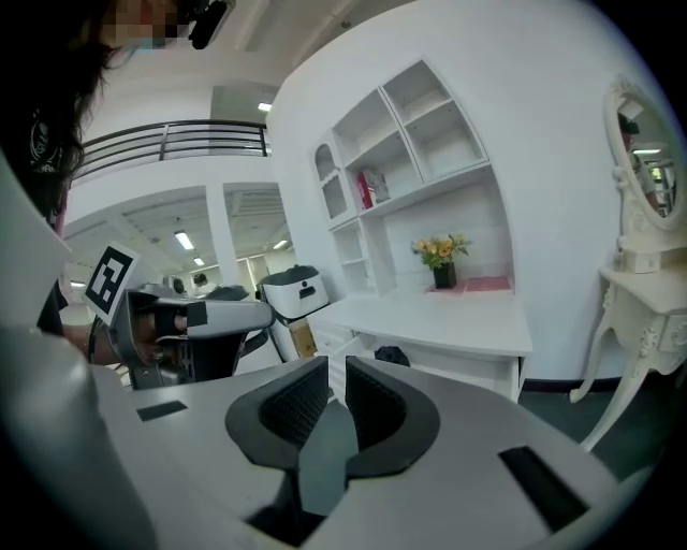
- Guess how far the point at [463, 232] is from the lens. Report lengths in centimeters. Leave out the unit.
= 74.1
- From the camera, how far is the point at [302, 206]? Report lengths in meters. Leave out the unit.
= 1.753
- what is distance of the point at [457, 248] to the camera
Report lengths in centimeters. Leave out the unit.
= 60.8
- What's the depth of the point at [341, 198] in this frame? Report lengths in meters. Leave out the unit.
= 0.999
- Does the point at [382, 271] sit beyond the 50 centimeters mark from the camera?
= yes
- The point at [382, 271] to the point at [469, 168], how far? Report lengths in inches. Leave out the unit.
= 28.6
